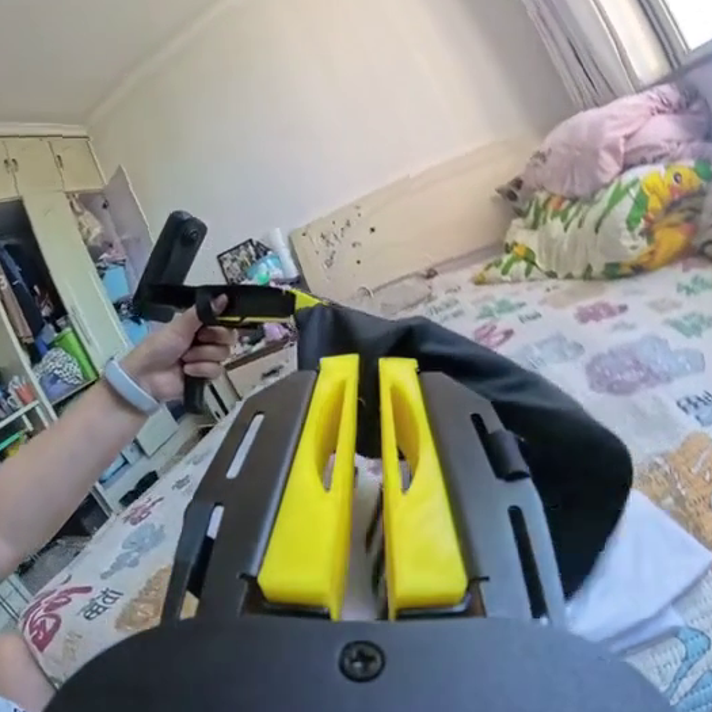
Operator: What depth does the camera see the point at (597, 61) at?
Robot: 128.0 centimeters.
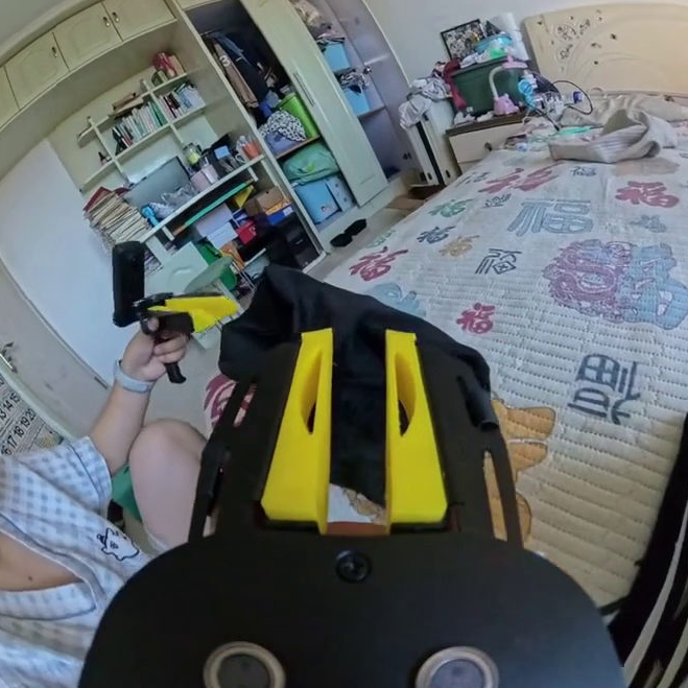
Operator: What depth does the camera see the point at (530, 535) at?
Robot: 16.3 centimeters.
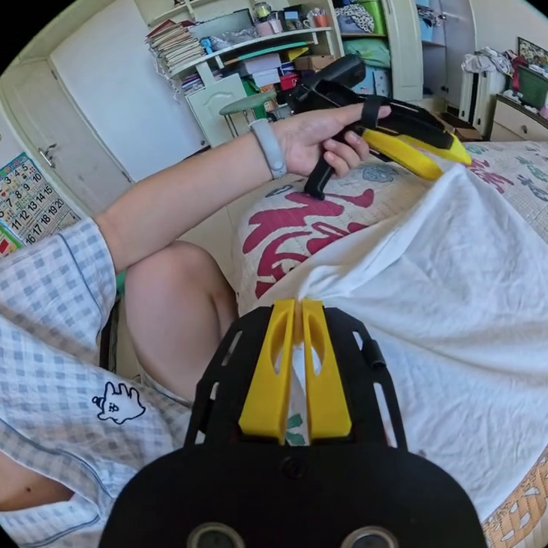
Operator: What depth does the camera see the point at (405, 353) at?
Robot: 12.8 centimeters.
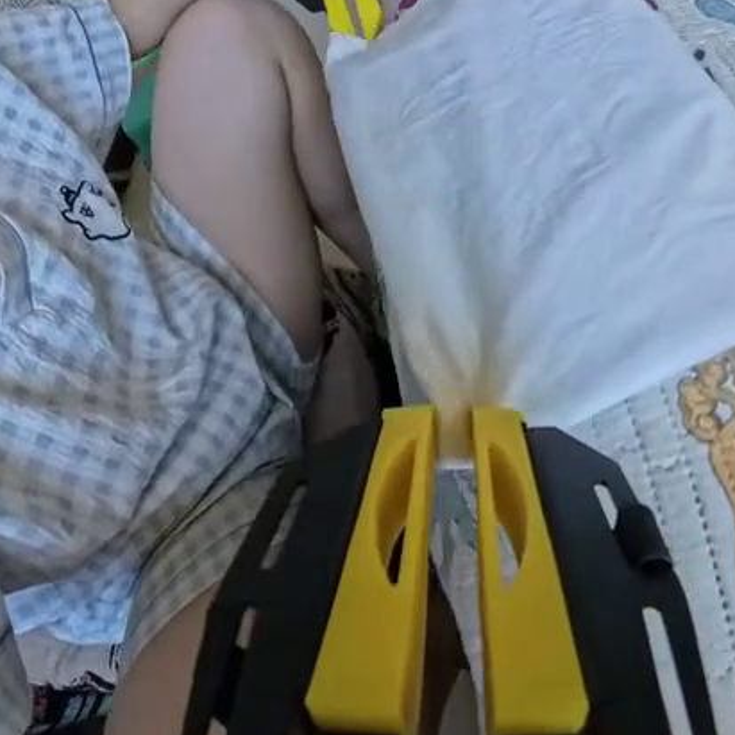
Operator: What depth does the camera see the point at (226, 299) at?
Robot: 46.4 centimeters.
